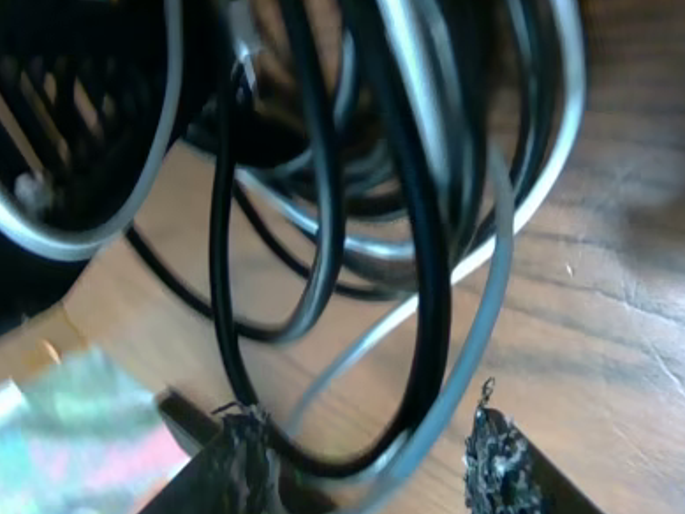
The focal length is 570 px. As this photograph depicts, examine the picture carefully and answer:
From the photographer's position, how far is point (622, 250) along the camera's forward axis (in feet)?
0.331

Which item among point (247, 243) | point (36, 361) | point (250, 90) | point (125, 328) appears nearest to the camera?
point (250, 90)

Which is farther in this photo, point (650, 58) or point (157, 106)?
point (157, 106)

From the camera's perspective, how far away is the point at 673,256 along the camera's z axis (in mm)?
94

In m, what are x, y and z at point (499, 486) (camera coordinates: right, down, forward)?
(0.019, 0.028, 0.070)

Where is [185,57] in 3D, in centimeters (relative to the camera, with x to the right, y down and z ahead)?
(-3.6, -4.7, 13.4)

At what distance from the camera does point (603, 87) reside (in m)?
0.088

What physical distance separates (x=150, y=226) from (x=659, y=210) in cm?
25.5

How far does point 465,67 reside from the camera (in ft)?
0.319

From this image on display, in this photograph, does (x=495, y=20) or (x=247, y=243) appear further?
(x=247, y=243)

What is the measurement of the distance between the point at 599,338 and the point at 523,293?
18 mm

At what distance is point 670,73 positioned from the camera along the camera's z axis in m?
0.080

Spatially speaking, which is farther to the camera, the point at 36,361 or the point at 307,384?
the point at 36,361

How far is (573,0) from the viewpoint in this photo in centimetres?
8.4

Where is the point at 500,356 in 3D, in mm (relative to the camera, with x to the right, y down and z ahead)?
(40, 25, 143)

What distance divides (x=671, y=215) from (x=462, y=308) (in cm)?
6.1

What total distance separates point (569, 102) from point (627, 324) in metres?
0.045

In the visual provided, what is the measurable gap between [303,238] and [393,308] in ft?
0.130

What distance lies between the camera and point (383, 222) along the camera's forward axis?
14.3 centimetres

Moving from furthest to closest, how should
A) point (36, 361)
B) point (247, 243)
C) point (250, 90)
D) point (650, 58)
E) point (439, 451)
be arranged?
point (36, 361) > point (247, 243) > point (439, 451) > point (250, 90) > point (650, 58)

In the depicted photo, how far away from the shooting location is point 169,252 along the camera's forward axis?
29.9cm

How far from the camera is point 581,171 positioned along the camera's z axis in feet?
0.323
